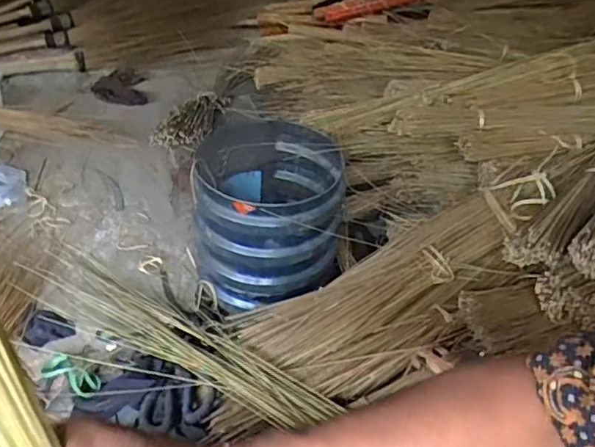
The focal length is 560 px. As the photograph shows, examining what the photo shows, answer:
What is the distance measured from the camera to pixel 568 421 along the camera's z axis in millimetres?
321

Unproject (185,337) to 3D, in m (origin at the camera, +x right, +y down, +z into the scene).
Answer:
(-0.183, 0.185, 0.914)

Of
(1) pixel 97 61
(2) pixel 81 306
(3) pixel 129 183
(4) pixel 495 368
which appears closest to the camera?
(4) pixel 495 368

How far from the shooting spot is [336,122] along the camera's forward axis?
1017 mm

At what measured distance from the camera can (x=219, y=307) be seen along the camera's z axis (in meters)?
1.018

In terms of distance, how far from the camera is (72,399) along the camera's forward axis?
0.861 m

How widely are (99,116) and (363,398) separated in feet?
3.907

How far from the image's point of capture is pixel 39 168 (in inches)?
52.50

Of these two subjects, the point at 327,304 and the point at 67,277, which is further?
the point at 67,277

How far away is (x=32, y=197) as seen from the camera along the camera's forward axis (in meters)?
1.207

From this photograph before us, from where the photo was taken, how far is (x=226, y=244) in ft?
2.942

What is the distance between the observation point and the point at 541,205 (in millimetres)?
881

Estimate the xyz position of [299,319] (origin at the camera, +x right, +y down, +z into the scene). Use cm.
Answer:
(0.3, 15.2, 89.6)

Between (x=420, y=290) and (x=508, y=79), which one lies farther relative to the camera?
(x=508, y=79)

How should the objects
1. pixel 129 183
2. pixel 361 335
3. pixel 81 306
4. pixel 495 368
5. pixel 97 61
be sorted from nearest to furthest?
pixel 495 368 → pixel 361 335 → pixel 81 306 → pixel 129 183 → pixel 97 61

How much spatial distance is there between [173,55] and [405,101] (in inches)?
41.54

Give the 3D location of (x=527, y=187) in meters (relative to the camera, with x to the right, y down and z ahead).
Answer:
(0.367, -0.058, 0.923)

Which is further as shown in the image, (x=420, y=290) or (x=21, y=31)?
(x=21, y=31)

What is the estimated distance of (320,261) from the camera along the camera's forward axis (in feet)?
3.168

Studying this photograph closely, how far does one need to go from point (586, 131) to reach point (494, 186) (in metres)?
0.183

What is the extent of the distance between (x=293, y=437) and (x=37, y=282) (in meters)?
0.870

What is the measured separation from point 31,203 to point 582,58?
45.20 inches

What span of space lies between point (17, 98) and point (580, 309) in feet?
4.852
